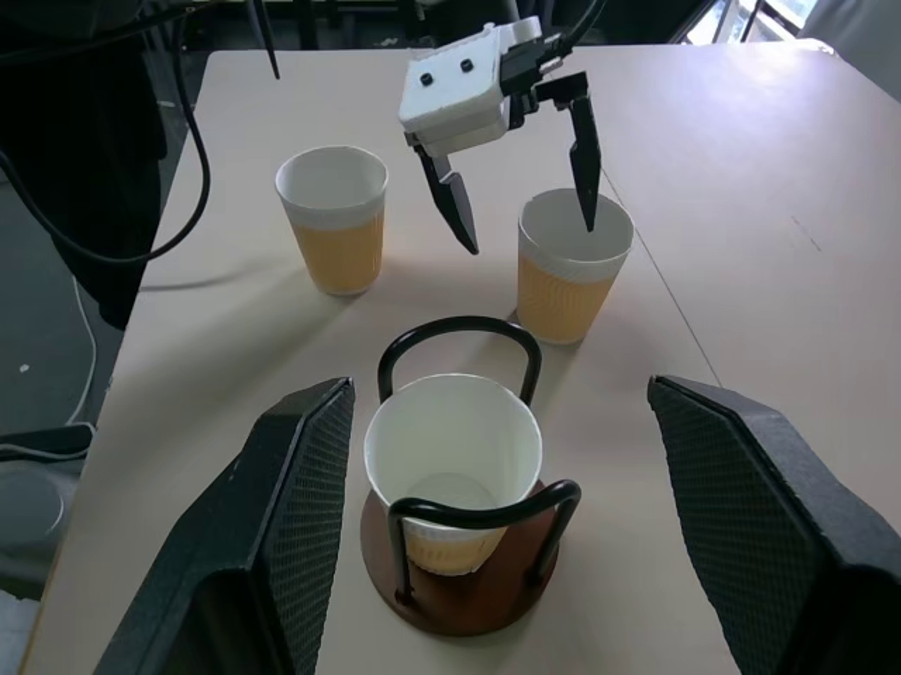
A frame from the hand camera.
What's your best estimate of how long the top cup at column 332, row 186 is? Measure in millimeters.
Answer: approximately 102 millimeters
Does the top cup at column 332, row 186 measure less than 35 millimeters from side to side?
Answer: no
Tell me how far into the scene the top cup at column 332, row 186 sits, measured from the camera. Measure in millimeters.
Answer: approximately 402 millimeters
